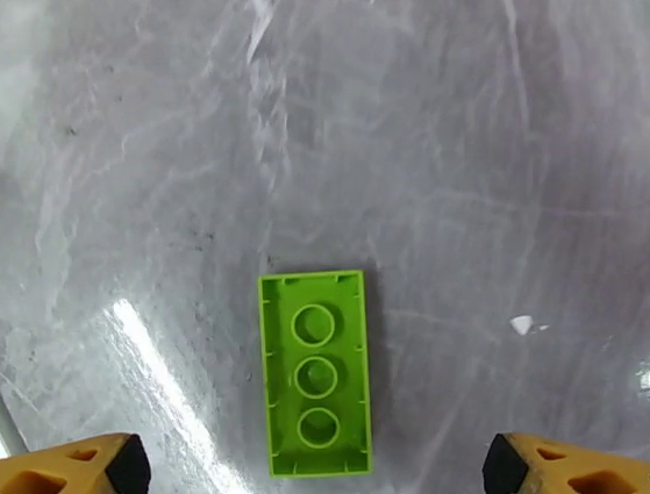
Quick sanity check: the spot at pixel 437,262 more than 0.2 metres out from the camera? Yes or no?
no
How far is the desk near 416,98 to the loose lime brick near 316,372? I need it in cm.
10.0 centimetres
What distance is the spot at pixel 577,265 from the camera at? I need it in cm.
15.8 centimetres
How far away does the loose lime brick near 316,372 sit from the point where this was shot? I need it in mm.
147 millimetres
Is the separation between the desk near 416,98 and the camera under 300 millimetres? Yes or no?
yes
